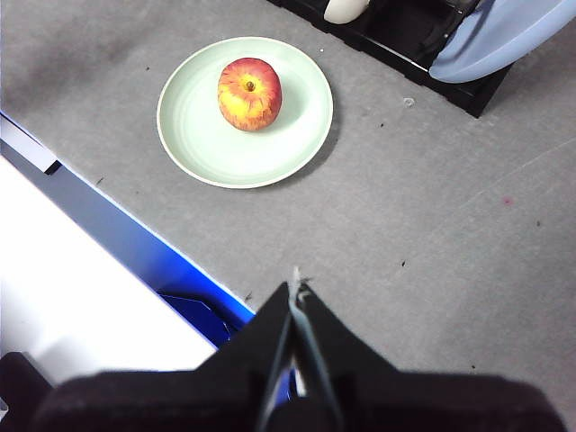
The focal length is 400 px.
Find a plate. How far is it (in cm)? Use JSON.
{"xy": [288, 135], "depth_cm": 46.6}
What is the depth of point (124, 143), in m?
0.48
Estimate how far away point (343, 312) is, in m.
0.40
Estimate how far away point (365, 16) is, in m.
0.47
